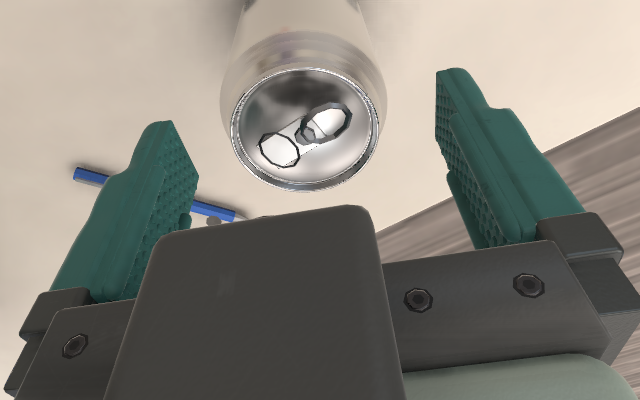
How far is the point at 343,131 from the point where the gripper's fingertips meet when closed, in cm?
1.4

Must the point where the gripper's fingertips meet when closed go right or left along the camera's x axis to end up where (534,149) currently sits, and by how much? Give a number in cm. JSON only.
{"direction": "right", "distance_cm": 5.9}

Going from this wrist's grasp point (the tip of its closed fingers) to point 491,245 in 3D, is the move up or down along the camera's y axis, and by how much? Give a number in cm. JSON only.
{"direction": "down", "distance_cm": 3.9}

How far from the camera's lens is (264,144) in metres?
0.155

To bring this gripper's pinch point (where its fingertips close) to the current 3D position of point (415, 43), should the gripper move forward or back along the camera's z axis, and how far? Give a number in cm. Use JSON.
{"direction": "forward", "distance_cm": 9.8}

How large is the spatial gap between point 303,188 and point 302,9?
68 millimetres

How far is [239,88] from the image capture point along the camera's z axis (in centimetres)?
14.4

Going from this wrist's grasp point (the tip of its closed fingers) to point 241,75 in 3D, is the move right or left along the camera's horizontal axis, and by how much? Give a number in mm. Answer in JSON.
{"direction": "left", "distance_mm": 23}

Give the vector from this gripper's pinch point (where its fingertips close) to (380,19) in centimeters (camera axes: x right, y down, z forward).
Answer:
(4.0, -7.9, 8.8)

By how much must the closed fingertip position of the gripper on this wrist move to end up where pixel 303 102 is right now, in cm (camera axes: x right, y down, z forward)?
(-0.1, -0.7, -1.1)

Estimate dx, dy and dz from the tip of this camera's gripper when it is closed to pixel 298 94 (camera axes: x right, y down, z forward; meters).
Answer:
(-0.003, -0.009, -0.013)

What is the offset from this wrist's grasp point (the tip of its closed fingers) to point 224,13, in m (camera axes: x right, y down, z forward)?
(-0.050, -0.080, 0.081)

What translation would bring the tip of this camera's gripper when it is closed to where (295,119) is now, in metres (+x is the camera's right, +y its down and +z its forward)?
(-0.004, -0.002, -0.006)

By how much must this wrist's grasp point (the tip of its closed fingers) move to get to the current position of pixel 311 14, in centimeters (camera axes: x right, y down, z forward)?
(0.2, -4.1, -0.4)

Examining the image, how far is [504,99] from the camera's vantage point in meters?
0.284

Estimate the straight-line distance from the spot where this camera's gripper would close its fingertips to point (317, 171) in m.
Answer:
0.019

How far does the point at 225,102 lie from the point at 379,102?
0.186 feet

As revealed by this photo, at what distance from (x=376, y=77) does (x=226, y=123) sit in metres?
0.059

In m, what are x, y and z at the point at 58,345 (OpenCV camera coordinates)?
(-0.047, 0.026, 0.075)

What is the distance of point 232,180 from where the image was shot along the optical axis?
32.2 cm
